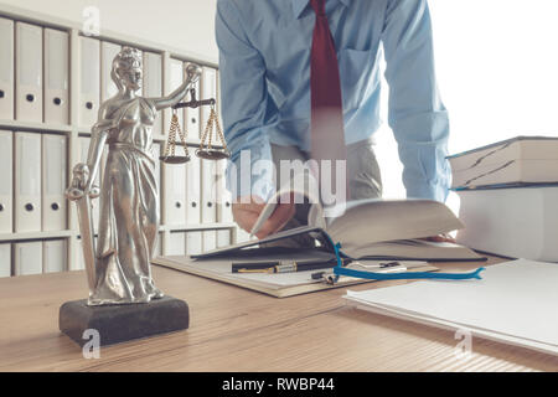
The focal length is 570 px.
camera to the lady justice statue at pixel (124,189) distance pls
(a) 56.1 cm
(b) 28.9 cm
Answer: a
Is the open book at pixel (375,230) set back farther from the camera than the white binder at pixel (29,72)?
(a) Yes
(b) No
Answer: b
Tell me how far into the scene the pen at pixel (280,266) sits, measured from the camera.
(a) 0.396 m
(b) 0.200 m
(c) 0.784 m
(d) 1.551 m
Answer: c
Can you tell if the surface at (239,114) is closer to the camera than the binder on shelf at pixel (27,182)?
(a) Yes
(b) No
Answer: a
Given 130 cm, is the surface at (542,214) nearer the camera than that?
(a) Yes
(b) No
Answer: a
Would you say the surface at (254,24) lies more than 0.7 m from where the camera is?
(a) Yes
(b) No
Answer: a
